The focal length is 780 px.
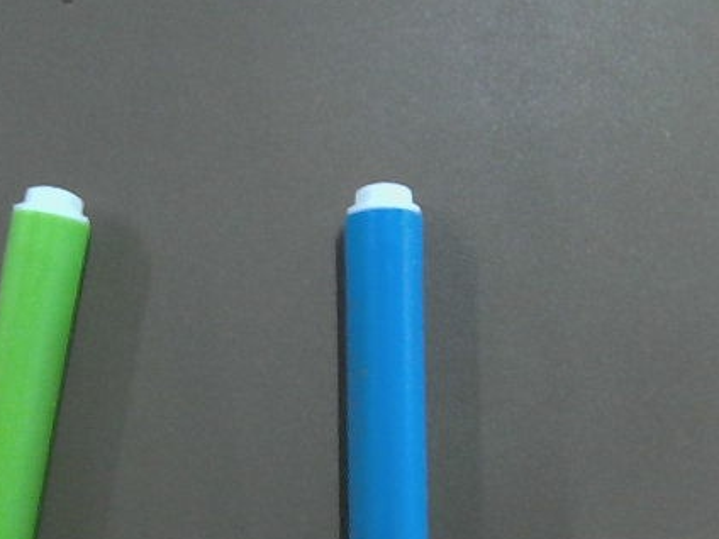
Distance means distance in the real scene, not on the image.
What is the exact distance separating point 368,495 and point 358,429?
13mm

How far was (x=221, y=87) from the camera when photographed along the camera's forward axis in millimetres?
173

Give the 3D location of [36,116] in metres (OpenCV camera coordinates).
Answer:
(-0.072, -0.034, 0.172)

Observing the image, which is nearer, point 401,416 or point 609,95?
point 401,416

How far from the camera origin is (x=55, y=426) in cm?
16.2

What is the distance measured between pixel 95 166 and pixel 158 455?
0.064 metres

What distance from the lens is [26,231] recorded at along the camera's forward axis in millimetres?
154

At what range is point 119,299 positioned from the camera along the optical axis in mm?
167

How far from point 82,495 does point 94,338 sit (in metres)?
0.033

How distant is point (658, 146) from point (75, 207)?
125 millimetres

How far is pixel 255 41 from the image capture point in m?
0.175

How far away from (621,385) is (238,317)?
0.269ft

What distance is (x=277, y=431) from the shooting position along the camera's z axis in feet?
0.537

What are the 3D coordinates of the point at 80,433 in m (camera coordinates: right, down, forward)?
(-0.059, 0.035, 0.163)

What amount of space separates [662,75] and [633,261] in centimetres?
4.2

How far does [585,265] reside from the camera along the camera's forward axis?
17.0cm

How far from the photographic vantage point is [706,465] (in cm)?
16.5

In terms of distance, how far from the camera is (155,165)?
171 mm

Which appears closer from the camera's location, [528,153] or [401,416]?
[401,416]

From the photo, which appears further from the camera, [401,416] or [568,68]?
[568,68]

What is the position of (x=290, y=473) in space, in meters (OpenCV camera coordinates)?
(-0.014, 0.043, 0.163)
